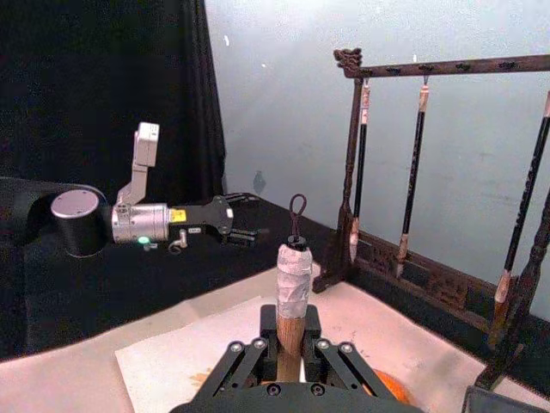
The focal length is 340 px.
### How far apart, point to point, are the surface at <271, 258> and the brush located at <292, 284>? (Unit: inches) Number only.
21.6

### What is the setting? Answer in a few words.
A light-coloured tabletop near a pale wall

### Give me the depth of the surface at <467, 52>. (Unit: inches) Number only.
19.3

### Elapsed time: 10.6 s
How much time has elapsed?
The elapsed time is 10.6 seconds.

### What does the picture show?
A gripper holds an upright handle with a dark loop on top, with another robot arm at left and brushes hanging from a dark wooden rack at right.

### Compare the depth of the brush located at <292, 284> and the surface at <491, 262>. Which is farther?
surface at <491, 262>

### Depth to the surface at <213, 182>, please. (Unit: inches) Number only.
45.9

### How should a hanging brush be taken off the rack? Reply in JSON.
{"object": "hanging brush", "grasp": "hold the handle gently", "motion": "lift the loop off its hook before pulling away", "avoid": "bumping the rack or pressing the bristles"}

